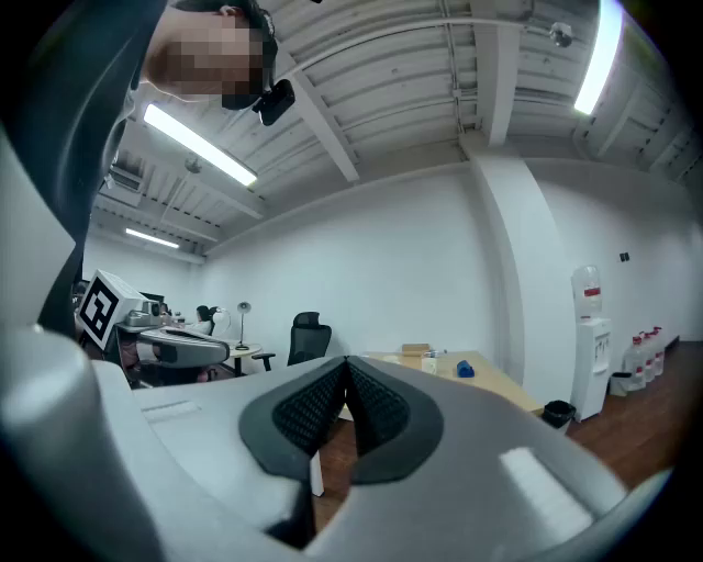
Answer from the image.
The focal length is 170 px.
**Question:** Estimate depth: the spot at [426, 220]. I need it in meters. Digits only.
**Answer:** 1.517

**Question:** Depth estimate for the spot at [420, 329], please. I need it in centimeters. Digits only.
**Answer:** 135.7

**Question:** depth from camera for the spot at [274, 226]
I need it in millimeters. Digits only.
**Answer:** 2489

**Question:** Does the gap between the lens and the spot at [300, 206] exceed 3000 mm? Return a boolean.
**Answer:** false

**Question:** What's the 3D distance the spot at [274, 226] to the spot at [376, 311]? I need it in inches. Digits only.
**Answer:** 82.5

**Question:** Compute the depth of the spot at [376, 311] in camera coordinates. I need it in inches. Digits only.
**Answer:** 61.5

